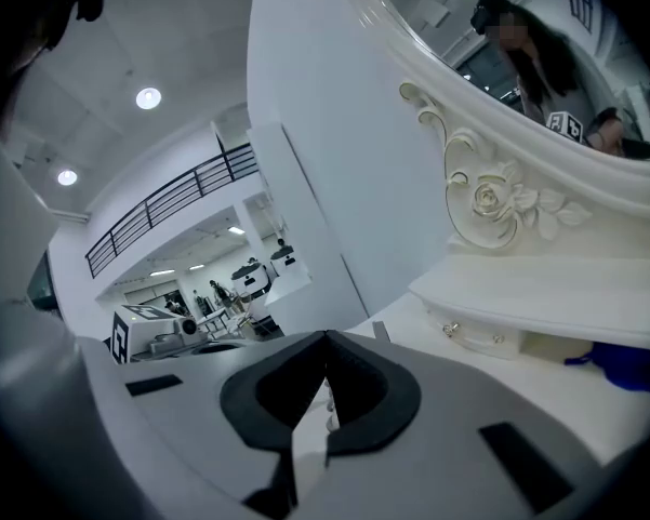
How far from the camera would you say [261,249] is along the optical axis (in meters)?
3.201

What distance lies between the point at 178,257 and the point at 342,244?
531.4 centimetres

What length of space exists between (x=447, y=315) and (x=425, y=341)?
9.4 centimetres

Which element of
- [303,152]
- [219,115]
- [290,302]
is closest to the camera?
[303,152]

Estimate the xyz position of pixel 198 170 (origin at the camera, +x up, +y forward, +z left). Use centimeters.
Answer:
(197.9, 281.5, 284.6)

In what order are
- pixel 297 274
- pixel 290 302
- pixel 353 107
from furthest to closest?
pixel 297 274, pixel 290 302, pixel 353 107

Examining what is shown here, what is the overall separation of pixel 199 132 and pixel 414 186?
5.182 metres

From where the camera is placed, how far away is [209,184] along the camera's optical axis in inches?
113.66

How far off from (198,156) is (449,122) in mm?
4805

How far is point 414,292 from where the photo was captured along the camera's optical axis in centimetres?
25.2

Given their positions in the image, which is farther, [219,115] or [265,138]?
[219,115]

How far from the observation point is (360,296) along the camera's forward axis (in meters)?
1.133

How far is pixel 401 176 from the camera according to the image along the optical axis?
0.337m

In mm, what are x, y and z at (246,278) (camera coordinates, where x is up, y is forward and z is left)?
(-277, 2261, 1159)

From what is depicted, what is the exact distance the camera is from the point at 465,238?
0.230 metres

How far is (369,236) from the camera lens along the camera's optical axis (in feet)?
2.059

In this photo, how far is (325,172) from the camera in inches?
28.17

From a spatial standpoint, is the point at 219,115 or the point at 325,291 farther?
the point at 219,115

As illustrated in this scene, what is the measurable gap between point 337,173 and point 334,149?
0.099m

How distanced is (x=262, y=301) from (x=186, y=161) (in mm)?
3890

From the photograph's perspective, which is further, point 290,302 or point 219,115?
point 219,115

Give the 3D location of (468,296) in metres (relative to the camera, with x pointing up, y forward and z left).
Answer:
(-0.050, 0.169, -0.186)

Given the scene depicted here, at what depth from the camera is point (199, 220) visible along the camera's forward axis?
2884 mm
